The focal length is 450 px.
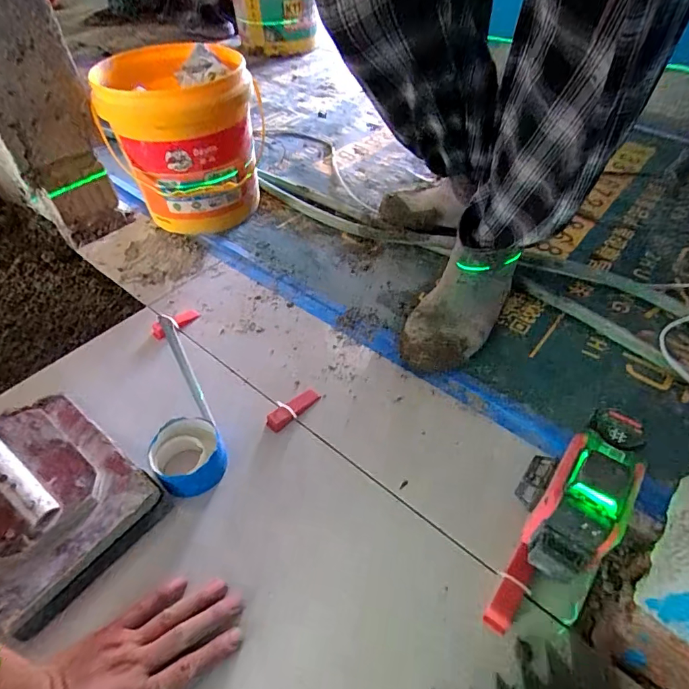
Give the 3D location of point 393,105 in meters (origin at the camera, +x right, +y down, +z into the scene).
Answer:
(0.057, -0.273, 0.516)

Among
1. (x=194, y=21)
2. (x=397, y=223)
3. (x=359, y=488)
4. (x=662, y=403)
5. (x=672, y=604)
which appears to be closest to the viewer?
(x=672, y=604)

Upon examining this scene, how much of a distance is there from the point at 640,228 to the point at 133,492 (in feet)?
2.985

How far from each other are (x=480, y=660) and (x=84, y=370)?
1.890 ft

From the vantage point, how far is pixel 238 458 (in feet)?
1.711

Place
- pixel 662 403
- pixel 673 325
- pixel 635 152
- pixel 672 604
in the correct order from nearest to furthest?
pixel 672 604 → pixel 662 403 → pixel 673 325 → pixel 635 152

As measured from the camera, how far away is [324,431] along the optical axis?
54.4 centimetres

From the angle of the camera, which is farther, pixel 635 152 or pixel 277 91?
pixel 277 91

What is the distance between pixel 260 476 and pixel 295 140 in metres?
0.837

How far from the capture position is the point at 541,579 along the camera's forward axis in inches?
16.63

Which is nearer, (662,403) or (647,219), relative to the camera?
(662,403)

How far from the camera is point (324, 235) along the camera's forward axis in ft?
2.675

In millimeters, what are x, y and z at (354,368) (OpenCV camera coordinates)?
(13, 33, 604)

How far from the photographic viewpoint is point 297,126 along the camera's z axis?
1123 mm

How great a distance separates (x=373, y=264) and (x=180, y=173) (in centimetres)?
33.8

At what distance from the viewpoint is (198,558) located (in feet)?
1.452

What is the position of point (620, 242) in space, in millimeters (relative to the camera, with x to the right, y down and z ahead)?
(479, -176, 779)

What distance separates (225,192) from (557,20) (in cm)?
53.5

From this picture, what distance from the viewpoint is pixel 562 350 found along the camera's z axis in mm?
616

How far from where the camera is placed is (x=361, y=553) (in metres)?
0.453

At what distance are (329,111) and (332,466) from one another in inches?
39.10

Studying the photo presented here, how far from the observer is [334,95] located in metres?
1.228
